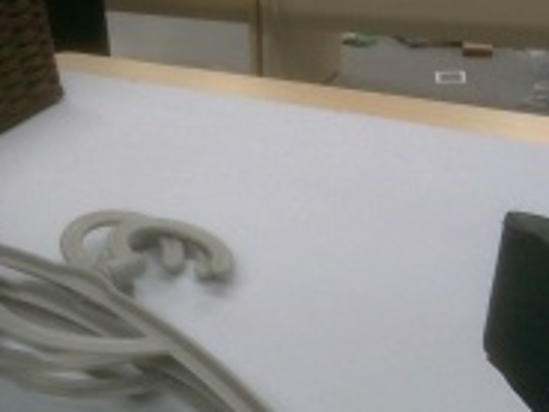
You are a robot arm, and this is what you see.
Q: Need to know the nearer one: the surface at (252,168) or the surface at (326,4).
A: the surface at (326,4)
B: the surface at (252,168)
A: B: the surface at (252,168)
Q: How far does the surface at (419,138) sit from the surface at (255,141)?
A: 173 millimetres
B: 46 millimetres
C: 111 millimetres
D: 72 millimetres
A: C: 111 millimetres
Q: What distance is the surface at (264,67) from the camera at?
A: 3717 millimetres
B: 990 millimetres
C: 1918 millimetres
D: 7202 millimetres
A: C: 1918 millimetres
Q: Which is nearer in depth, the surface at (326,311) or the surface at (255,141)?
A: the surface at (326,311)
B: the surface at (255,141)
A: A: the surface at (326,311)
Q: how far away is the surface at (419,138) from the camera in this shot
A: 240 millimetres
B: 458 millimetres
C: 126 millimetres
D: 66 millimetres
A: B: 458 millimetres
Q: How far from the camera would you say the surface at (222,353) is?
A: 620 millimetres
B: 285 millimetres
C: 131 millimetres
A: B: 285 millimetres
